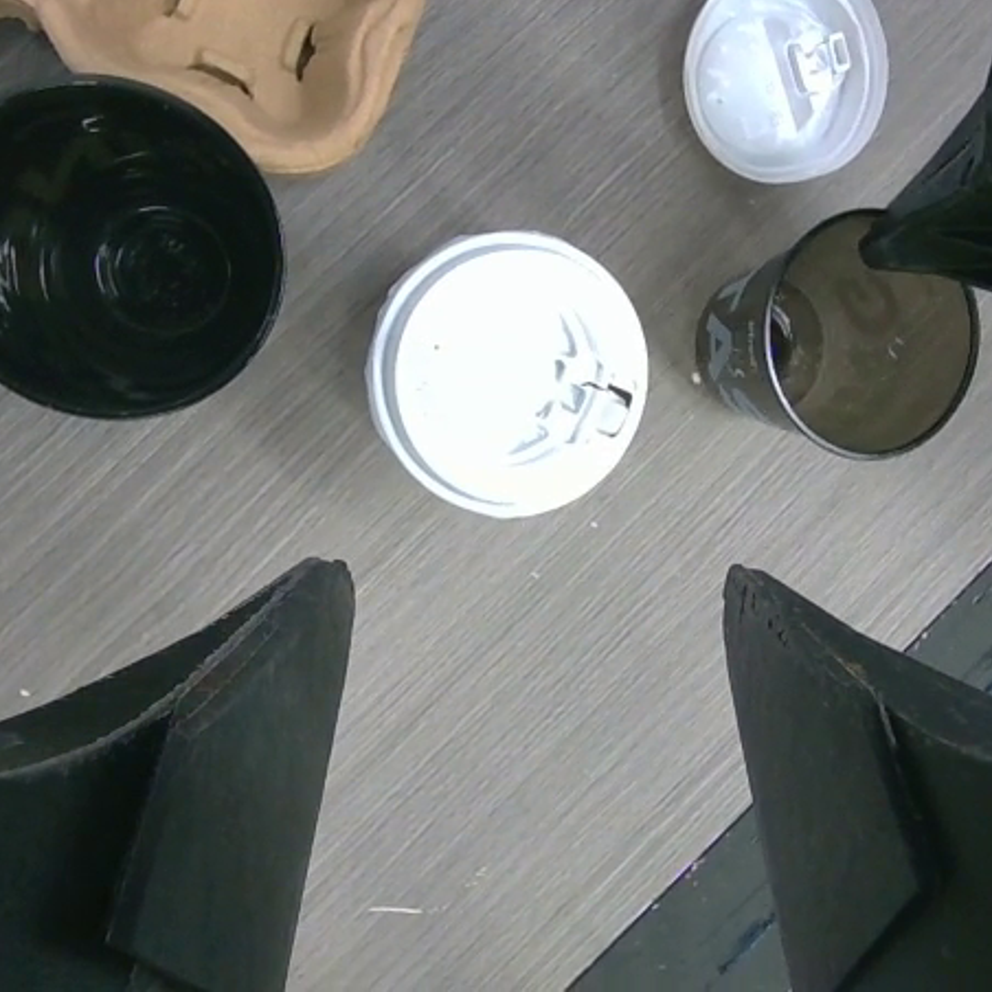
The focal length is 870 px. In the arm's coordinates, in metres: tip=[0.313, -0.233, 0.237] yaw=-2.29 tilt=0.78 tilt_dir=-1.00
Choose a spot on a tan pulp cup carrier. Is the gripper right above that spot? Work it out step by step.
Tan pulp cup carrier: pixel (282, 36)
Where the gripper would land: (438, 477)
Offset right in the image ~ -0.043 m
Offset up in the image ~ 0.150 m
Image right, in the arm's axes = (cos(yaw), sin(yaw)) = (cos(-2.29), sin(-2.29)) = (-0.659, -0.752)
Image up, in the arm's axes = (-sin(yaw), cos(yaw)) = (0.752, -0.659)
Move = offset right * image right + offset up * image up = -0.043 * (-0.659, -0.752) + 0.150 * (0.752, -0.659) = (0.141, -0.067) m
Target = tip + move = (0.313, -0.233) + (0.141, -0.067) = (0.454, -0.300) m
Distance to move = sqrt(0.141**2 + (-0.067)**2) = 0.156 m
Lined up (within 0.02 m)? 0.156 >= 0.02, so no
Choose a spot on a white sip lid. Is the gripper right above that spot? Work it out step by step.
White sip lid: pixel (784, 58)
Where the gripper would land: (438, 477)
Offset right in the image ~ 0.165 m
Offset up in the image ~ 0.165 m
Image right, in the arm's axes = (cos(yaw), sin(yaw)) = (cos(-2.29), sin(-2.29)) = (-0.659, -0.752)
Image up, in the arm's axes = (-sin(yaw), cos(yaw)) = (0.752, -0.659)
Move = offset right * image right + offset up * image up = 0.165 * (-0.659, -0.752) + 0.165 * (0.752, -0.659) = (0.015, -0.233) m
Target = tip + move = (0.313, -0.233) + (0.015, -0.233) = (0.328, -0.466) m
Distance to move = sqrt(0.015**2 + (-0.233)**2) = 0.233 m
Lined up (within 0.02 m)? 0.233 >= 0.02, so no
